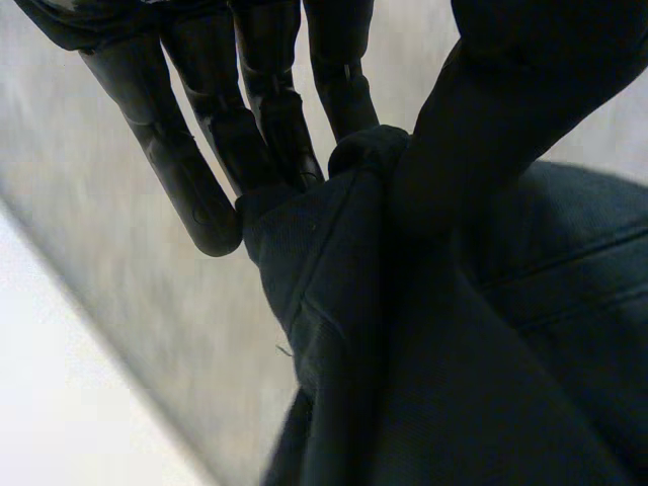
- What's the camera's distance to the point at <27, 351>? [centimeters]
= 58.4
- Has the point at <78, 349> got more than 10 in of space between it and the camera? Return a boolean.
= true
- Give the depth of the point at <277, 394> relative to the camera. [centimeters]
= 59.9
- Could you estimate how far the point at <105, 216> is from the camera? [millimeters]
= 589
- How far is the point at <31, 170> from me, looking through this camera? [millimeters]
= 586
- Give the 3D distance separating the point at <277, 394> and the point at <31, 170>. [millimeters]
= 497
